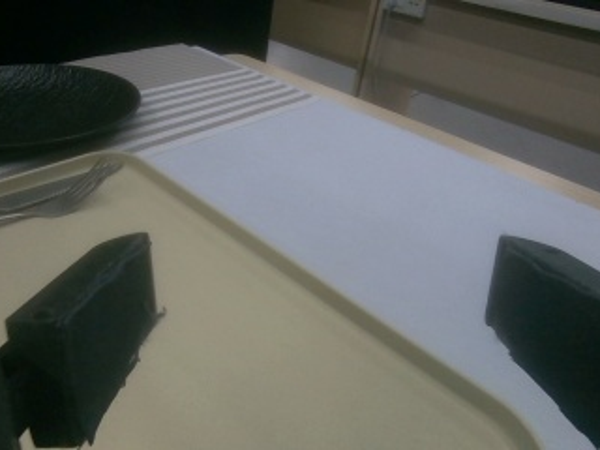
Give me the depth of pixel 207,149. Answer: 398 mm
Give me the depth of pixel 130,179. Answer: 337 mm
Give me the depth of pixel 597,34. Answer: 1085 mm
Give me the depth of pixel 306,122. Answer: 482 mm
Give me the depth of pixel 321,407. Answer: 211 mm
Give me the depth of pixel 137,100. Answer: 420 mm
